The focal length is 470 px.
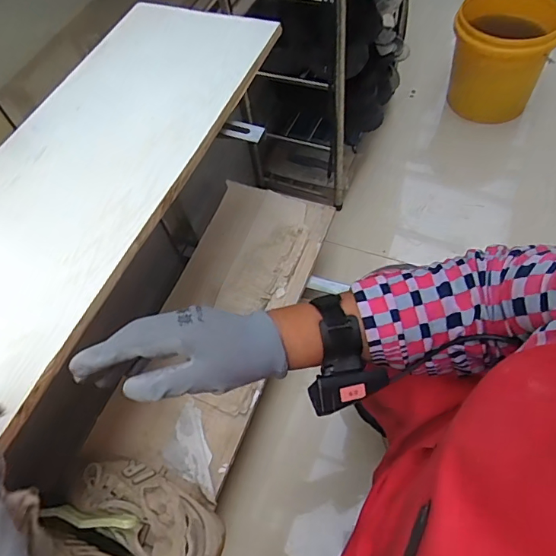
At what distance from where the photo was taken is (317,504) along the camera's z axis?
1.323 m

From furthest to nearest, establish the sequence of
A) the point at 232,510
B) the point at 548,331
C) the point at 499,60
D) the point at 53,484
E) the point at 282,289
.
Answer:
1. the point at 232,510
2. the point at 499,60
3. the point at 282,289
4. the point at 53,484
5. the point at 548,331

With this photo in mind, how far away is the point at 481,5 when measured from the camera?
1.063m

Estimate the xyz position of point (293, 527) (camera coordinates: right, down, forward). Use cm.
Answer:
(4.5, 69.0, 131.3)

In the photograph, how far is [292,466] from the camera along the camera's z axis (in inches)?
53.07

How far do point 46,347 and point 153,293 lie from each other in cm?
60.3

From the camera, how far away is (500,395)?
0.314 m

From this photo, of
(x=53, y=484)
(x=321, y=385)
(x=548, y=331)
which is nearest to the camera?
(x=548, y=331)

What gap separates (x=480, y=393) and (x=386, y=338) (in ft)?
0.300

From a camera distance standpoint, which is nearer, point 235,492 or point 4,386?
point 4,386

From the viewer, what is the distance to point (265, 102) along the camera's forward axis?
1.057 metres

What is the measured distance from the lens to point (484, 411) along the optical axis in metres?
0.317

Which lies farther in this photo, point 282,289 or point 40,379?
point 282,289

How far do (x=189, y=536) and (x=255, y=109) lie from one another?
872mm

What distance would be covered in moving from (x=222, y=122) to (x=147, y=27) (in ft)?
0.715

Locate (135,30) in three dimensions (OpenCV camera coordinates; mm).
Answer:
(-204, -357, 664)

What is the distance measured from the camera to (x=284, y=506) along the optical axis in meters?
1.323

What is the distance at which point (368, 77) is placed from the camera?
37.42 inches

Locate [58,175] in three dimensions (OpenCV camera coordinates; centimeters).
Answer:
(-26.0, -12.2, 55.6)

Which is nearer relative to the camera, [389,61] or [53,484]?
[53,484]

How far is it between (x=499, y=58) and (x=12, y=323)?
108.7cm

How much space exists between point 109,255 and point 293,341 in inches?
8.66

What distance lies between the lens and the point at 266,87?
100.2 centimetres
